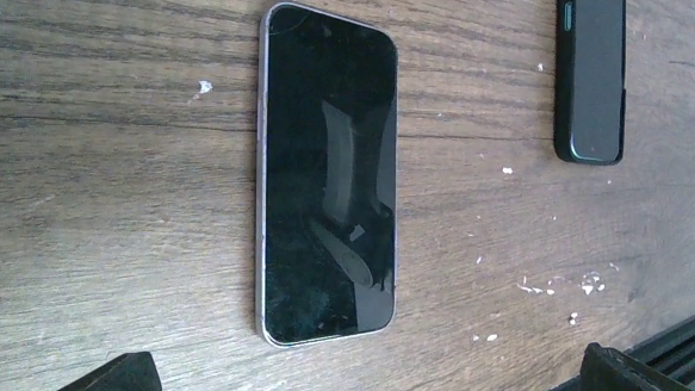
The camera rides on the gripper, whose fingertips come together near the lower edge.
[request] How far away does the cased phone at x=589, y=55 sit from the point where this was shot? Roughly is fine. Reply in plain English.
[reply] The picture puts the cased phone at x=589, y=55 at a depth of 32 cm.
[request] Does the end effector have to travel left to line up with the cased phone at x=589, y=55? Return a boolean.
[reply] False
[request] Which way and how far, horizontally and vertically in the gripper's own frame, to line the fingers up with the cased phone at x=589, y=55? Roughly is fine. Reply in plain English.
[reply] To line the gripper up with the cased phone at x=589, y=55 in its own frame, it should move 16 cm to the right and 3 cm up.
